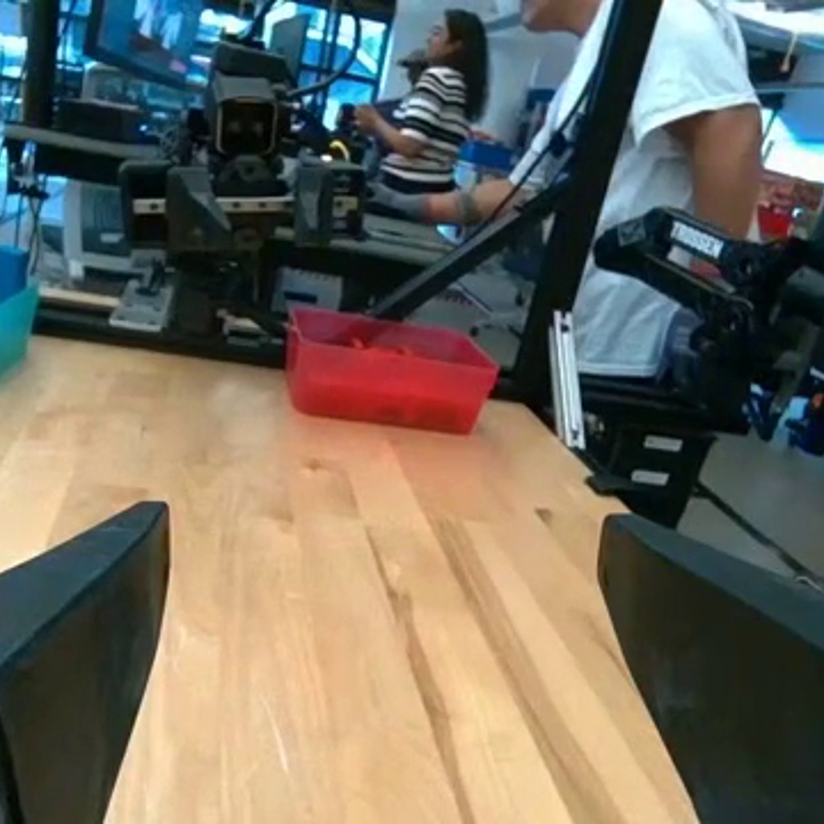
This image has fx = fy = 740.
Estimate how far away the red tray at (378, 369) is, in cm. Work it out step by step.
Real size ≈ 18.6 cm
Edges: (288, 359), (492, 385)
Size in the image = √((492 - 288)² + (385 - 359)²) = 206 px
Depth = focal length × real size / size in the image = 740 × 18.6 / 206 = 66.8 cm
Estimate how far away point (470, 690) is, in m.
0.365
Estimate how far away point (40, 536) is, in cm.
41.3
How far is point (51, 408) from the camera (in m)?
0.577
